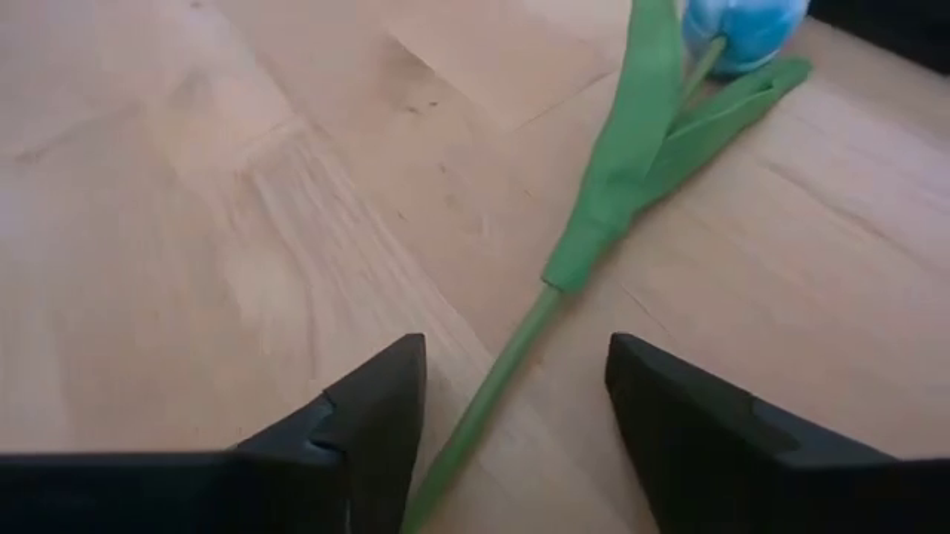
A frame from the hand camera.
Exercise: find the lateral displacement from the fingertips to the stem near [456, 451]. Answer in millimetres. Left: 15 mm
